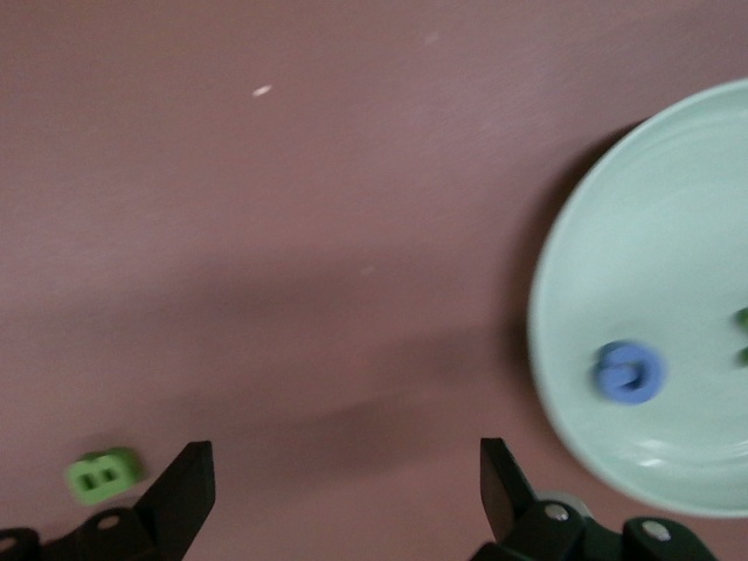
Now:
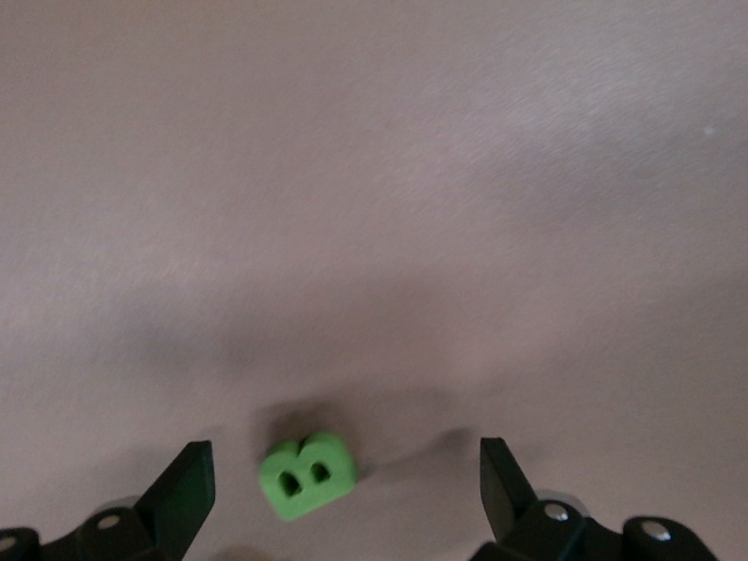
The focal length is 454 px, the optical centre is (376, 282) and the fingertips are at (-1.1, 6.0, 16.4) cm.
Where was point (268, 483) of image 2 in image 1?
[73, 480]
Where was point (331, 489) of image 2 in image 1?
[117, 486]
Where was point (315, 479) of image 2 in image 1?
[107, 479]
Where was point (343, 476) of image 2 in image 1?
[126, 477]
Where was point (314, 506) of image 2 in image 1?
[107, 496]
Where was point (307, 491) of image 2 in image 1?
[102, 487]
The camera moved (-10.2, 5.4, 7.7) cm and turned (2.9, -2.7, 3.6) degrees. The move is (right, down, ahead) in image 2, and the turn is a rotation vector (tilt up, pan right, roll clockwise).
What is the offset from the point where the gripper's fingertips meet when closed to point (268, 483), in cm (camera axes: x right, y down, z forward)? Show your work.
Match in image 1: (73, 480)
Lens distortion: small
With the camera's turn undone = (73, 480) rotated by (-2.9, 2.7, -3.6) degrees = (110, 520)
Disparity in x = 110 - 268 = -158 px
Pixels from centre = 110 - 376 = -266 px
Depth = (focal length * move right - pixels from centre * move ahead) / disparity = (454 * (-10.2) - (-266) * 7.7) / (-158) = (-4630.8 - (-2048.2)) / (-158) = -2582.6 / (-158) = 16.3 cm
Right of the camera = (x - centre x) * depth / focal length = (268 - 376) * 16.3 / 454 = -3.9 cm
Down from the camera = (y - centre y) * depth / focal length = (483 - 282) * 16.3 / 454 = 7.2 cm
Offset = (right, down, depth) - fingertips = (-3.9, 7.2, 16.3) - (-1.1, 6.0, 16.4) = (-2.8, 1.2, -0.1) cm
Between the fingers? maybe
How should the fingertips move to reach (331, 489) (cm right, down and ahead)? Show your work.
Match in image 1: (117, 486)
Lens distortion: small
With the camera's turn undone = (117, 486) rotated by (-2.9, 2.7, -3.6) degrees = (152, 524)
Disparity in x = 152 - 331 = -179 px
Pixels from centre = 152 - 376 = -224 px
Depth = (focal length * move right - pixels from centre * move ahead) / disparity = (454 * (-10.2) - (-224) * 7.7) / (-179) = (-4630.8 - (-1724.8)) / (-179) = -2906 / (-179) = 16.2 cm
Right of the camera = (x - centre x) * depth / focal length = (331 - 376) * 16.2 / 454 = -1.6 cm
Down from the camera = (y - centre y) * depth / focal length = (489 - 282) * 16.2 / 454 = 7.4 cm
Offset = (right, down, depth) - fingertips = (-1.6, 7.4, 16.2) - (-1.1, 6.0, 16.4) = (-0.5, 1.4, -0.2) cm
Between the fingers? maybe
